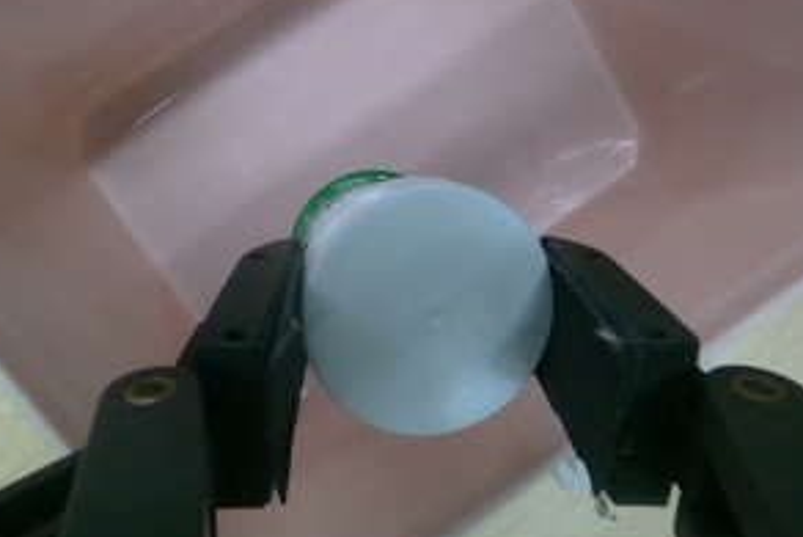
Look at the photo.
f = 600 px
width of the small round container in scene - 39 mm
